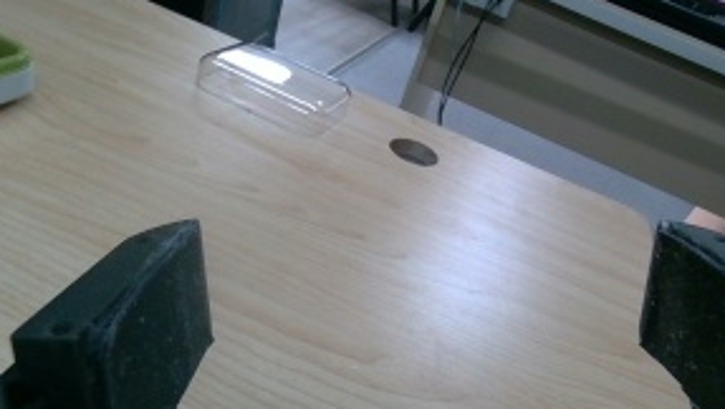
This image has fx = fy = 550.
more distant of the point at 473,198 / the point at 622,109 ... The point at 622,109.
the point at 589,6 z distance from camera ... 128.7 cm.
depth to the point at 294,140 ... 47.2 cm.
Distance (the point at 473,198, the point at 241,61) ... 24.5 cm.
